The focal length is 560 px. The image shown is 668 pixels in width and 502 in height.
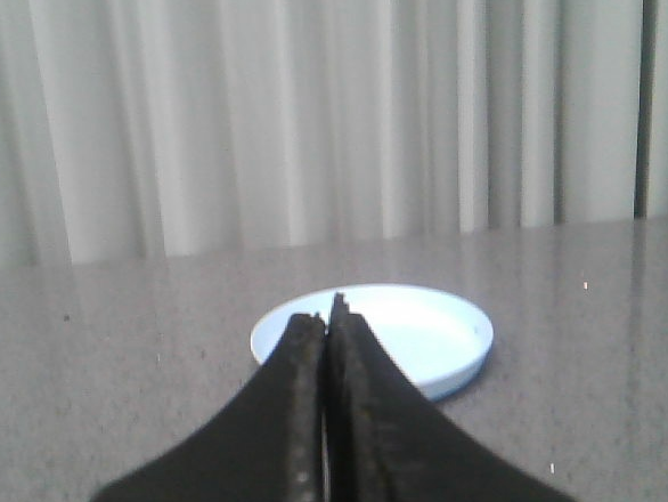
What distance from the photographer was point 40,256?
77.1 cm

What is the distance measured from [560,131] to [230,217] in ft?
1.547

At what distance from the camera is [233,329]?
50.6cm

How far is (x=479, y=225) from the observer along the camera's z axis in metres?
0.783

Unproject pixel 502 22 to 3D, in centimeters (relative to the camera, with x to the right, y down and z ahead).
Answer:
(22.0, -29.9, 72.5)

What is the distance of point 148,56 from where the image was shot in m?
0.693

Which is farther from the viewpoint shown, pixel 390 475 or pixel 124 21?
pixel 124 21

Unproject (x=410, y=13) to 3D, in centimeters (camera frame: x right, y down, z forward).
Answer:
(9.9, -30.5, 70.9)

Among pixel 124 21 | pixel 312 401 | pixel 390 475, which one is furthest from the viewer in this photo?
pixel 124 21

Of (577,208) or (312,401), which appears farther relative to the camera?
(577,208)

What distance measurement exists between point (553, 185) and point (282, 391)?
0.775 metres

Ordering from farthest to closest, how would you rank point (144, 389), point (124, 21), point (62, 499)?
point (124, 21) > point (144, 389) > point (62, 499)

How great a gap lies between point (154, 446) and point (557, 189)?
656 millimetres

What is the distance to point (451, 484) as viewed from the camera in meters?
0.063

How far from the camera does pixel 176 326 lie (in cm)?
52.2

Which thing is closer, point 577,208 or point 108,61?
point 108,61

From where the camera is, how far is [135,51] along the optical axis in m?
0.700

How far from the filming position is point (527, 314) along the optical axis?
0.492 meters

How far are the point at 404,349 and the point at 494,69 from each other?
0.465m

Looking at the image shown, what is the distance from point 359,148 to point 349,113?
0.049 metres

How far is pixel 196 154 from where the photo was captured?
0.733m

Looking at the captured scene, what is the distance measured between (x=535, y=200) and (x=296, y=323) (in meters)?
0.730

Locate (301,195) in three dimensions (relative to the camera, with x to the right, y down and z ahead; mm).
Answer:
(-44, -75, 754)
